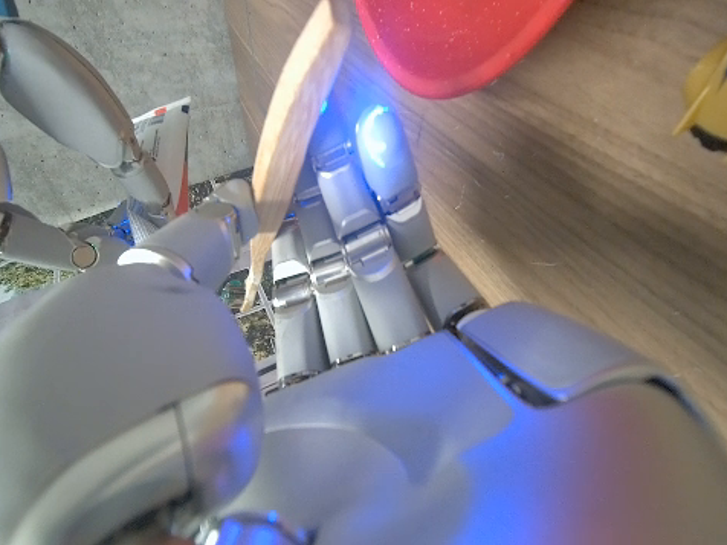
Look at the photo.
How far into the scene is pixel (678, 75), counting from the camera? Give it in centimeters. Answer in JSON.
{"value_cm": 12.9}
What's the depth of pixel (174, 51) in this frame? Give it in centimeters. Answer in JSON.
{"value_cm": 76.6}
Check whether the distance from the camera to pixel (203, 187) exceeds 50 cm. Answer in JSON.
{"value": true}
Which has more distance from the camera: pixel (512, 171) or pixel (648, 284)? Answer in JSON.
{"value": "pixel (512, 171)"}
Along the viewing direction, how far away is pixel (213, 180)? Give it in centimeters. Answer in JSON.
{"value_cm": 98.3}
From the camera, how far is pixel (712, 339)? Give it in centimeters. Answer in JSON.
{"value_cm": 14.1}
